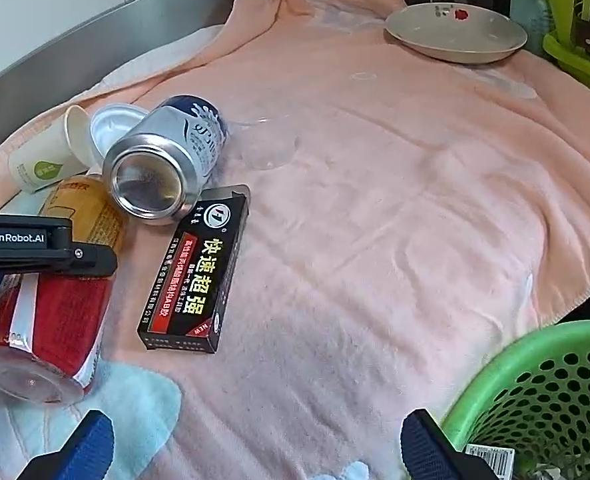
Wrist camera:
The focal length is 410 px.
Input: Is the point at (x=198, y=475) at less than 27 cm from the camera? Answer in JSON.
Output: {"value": true}
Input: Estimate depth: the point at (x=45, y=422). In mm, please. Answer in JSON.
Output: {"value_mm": 197}
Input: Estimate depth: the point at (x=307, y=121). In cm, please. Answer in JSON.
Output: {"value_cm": 36.2}
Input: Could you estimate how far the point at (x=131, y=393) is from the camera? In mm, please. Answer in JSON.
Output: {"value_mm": 205}
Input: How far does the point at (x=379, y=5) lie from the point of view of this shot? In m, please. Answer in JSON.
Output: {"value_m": 0.519}
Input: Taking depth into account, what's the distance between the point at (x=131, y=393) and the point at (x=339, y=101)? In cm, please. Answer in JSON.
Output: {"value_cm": 31.2}
